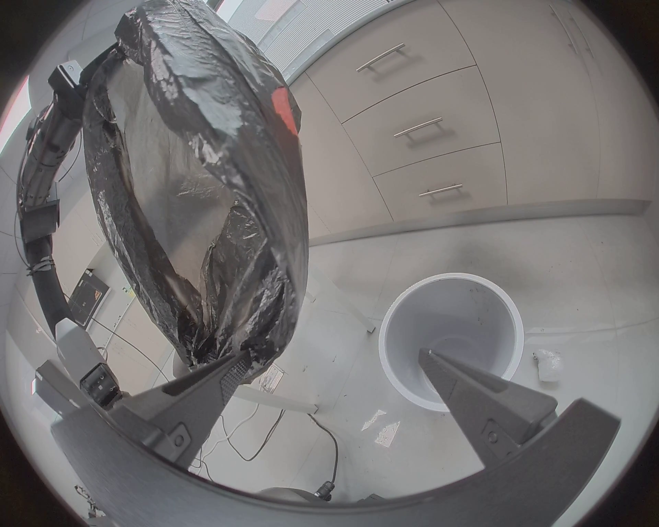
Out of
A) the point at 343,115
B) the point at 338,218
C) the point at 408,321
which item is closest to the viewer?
the point at 408,321

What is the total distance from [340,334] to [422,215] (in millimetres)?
567

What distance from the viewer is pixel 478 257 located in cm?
51.2

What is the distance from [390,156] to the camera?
0.530m

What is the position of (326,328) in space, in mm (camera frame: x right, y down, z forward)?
(-11, 267, 702)

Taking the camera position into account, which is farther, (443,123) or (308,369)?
(308,369)

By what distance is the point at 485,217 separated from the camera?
0.556 metres

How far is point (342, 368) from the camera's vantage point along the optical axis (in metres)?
0.540

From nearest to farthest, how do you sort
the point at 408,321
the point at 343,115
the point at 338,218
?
the point at 408,321 < the point at 343,115 < the point at 338,218

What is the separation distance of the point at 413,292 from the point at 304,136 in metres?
0.665

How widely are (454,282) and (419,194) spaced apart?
0.429 metres

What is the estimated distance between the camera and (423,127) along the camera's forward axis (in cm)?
40.6

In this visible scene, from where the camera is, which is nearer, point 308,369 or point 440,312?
point 440,312

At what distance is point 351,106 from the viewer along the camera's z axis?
0.443 meters

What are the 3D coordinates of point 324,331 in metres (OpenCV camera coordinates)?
(-0.018, 0.278, 0.695)

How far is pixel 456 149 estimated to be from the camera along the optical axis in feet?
1.327

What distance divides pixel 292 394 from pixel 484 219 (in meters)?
1.006

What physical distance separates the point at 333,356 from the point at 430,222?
0.684 meters

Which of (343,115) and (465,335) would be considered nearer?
(465,335)

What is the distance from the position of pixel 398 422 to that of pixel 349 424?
0.458ft

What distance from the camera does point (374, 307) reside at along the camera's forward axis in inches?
25.55

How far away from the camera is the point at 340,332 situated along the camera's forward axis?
0.649 metres

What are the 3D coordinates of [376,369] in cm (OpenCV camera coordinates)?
(14.2, 32.0, 47.8)
